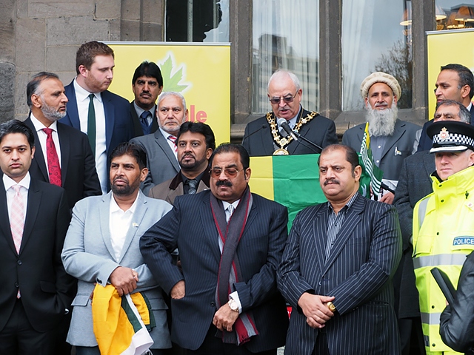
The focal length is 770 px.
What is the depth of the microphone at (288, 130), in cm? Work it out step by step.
Edges: (280, 118), (295, 140)
True size parallel to the image plane ≈ 21.4 cm
Size in the image = sqrt((295 - 280)^2 + (140 - 118)^2) = 27 px
Distance = focal length * true size / size in the image = 770 * 21.4 / 27 = 610.3 cm
